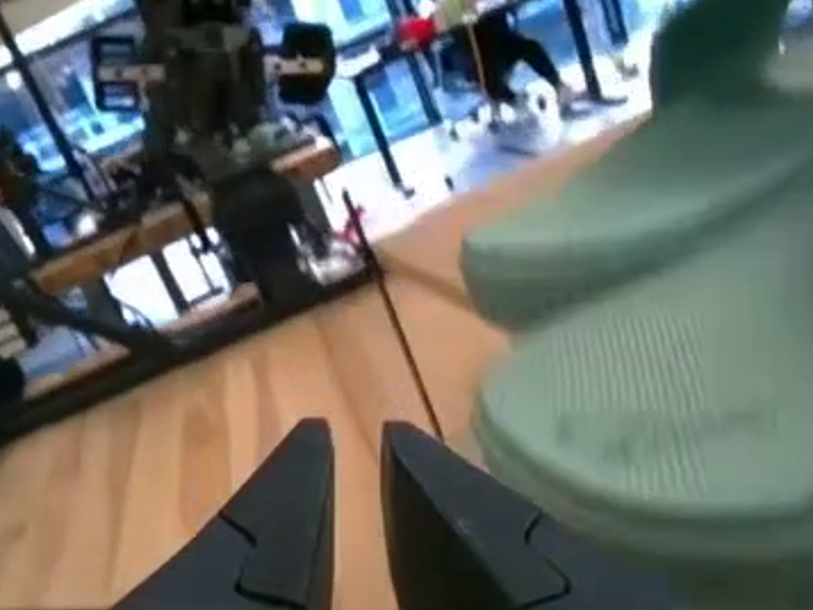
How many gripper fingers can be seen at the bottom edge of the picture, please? There are two gripper fingers.
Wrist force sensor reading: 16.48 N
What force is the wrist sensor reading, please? 16.48 N
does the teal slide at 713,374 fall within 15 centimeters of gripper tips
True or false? true
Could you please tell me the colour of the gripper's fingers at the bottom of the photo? Dark grey or black
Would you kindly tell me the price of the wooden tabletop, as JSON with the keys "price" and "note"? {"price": null, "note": "The price can't be told from the photo."}
